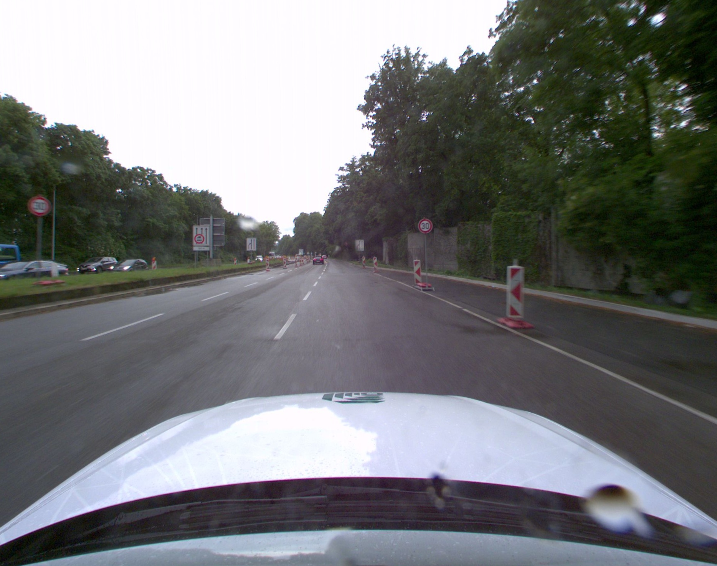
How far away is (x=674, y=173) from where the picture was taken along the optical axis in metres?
8.42

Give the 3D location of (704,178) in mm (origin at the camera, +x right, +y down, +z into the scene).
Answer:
(7230, -2175, 7846)

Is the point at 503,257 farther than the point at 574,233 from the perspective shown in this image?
Yes

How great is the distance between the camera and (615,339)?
6573 mm

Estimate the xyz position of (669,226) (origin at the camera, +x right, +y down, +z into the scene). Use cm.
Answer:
(786, -144, 958)

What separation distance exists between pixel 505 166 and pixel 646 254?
533 inches

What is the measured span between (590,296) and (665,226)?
2651 mm

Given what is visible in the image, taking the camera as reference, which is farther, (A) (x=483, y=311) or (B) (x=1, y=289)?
(B) (x=1, y=289)

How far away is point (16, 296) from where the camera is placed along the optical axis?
10029 mm

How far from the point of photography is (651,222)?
9.91 metres

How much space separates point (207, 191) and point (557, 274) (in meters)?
75.8

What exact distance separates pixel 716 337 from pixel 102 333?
36.8 feet

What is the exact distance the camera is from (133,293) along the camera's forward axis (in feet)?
47.9

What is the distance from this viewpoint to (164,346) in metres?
6.37

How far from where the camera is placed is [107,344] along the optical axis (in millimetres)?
6459

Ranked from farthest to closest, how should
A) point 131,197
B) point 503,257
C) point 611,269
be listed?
1. point 131,197
2. point 503,257
3. point 611,269

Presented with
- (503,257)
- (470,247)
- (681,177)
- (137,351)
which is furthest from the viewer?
(470,247)

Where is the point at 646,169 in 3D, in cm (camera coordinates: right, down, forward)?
(876, -345, 1134)

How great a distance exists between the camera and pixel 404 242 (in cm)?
4508

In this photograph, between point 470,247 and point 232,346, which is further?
point 470,247

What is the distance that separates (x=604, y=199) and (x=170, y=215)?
5730 cm

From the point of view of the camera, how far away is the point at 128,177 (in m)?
52.1

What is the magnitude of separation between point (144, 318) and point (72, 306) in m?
3.95
